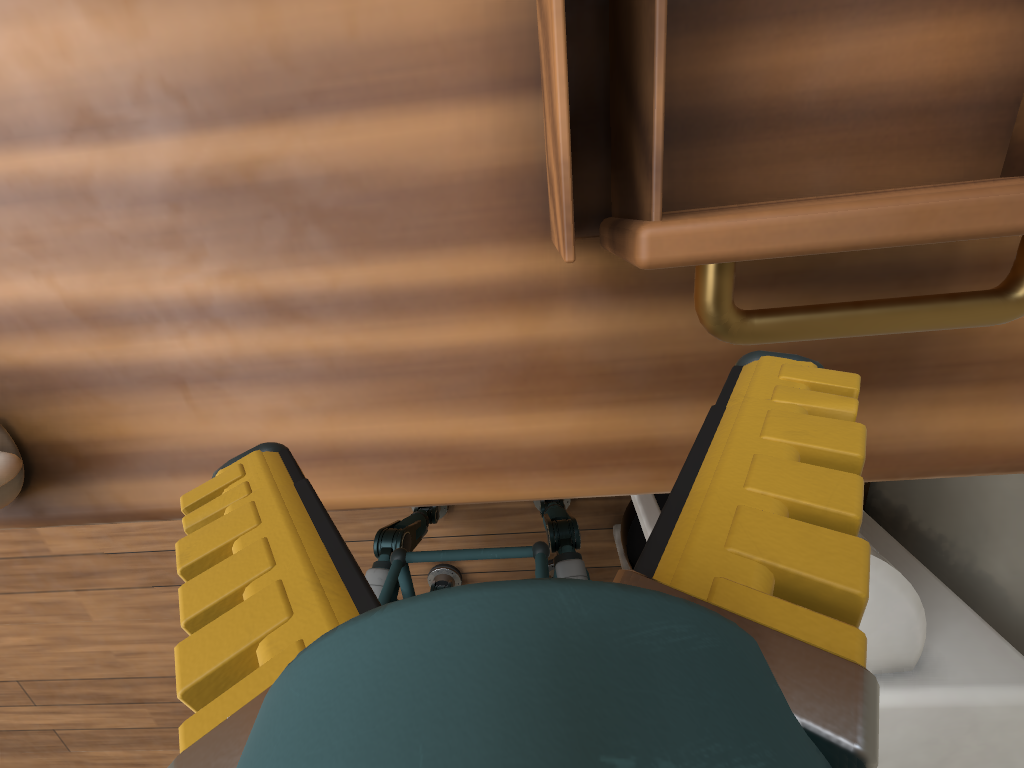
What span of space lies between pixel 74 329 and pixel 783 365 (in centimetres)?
31.0

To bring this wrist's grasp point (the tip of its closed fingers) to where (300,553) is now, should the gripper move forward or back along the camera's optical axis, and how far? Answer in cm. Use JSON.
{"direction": "back", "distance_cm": 4.1}

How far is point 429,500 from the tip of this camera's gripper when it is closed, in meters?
0.16

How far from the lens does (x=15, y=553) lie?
1.28 meters

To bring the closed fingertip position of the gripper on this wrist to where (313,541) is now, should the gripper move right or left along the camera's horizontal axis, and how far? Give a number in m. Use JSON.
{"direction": "left", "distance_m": 0.036}

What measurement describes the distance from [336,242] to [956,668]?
98.2cm

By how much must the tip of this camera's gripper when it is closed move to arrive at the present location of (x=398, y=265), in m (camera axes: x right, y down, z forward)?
(-0.053, -0.072, 0.088)

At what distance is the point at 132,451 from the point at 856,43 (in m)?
0.39

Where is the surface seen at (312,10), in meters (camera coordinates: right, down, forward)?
(-0.077, -0.145, 0.171)

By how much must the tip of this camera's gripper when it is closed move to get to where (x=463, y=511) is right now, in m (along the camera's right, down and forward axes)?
(-0.128, 0.321, 1.045)

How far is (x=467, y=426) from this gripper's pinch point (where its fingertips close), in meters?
0.12

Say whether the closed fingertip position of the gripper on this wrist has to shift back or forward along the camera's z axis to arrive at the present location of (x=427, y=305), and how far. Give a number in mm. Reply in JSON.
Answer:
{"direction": "forward", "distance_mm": 94}

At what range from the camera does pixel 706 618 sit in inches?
1.78

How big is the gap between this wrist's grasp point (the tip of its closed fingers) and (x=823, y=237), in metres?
0.10

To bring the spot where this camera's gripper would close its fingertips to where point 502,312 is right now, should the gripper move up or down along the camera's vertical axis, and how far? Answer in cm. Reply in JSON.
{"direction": "up", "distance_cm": 5.1}

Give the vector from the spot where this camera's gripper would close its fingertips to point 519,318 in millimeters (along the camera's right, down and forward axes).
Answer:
(3, -48, 95)

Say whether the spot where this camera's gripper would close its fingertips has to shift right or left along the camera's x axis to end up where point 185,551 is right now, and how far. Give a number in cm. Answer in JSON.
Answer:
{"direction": "left", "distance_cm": 6.1}

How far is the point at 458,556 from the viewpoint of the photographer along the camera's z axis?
805 millimetres

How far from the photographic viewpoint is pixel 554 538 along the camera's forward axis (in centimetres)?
85.9

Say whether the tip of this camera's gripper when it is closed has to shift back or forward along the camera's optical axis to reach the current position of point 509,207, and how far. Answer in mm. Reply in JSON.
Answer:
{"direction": "forward", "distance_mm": 77}
